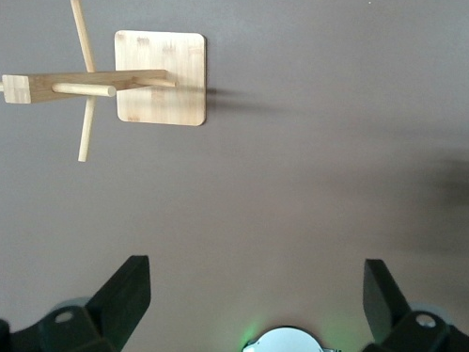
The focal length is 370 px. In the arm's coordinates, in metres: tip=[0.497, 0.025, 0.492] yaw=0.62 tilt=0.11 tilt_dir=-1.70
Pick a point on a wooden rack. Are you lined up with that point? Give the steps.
Wooden rack: at (132, 85)
Spot straight below the gripper: (295, 129)
Offset right in the picture: about -0.225 m
Offset up in the picture: about 0.084 m
Picture right, in the arm's axes = (cos(yaw), sin(yaw)) = (cos(0.62), sin(0.62)) = (0.814, 0.581)
Picture up, in the arm's axes = (-sin(yaw), cos(yaw)) = (-0.581, 0.814)
Move = offset right * picture right + offset up * picture up = -0.225 * (0.814, 0.581) + 0.084 * (-0.581, 0.814) = (-0.232, -0.062) m
New position = tip + move = (0.497, 0.025) + (-0.232, -0.062) = (0.265, -0.037) m
Distance to move = sqrt((-0.232)^2 + (-0.062)^2) = 0.240 m
Lined up (within 0.02 m)? 0.240 >= 0.02, so no
